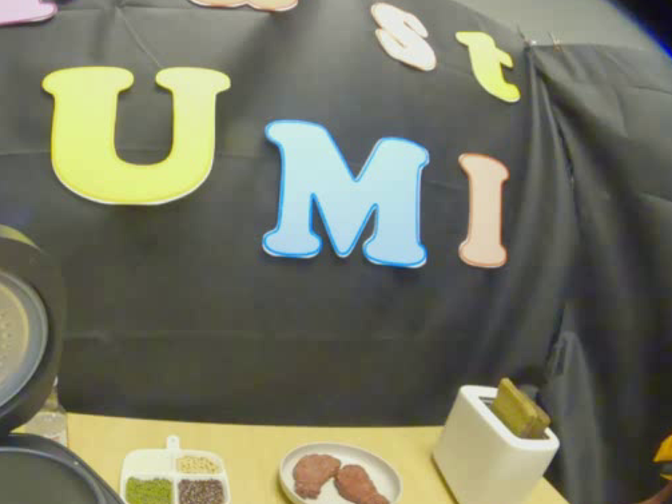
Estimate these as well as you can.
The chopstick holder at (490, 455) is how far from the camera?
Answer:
61.0 cm
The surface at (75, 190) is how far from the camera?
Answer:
67.6 cm
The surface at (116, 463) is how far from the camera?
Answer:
54.2 cm
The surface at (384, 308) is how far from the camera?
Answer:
95.5 cm
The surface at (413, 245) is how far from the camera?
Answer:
97.7 cm
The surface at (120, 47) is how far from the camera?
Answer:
70.7 cm
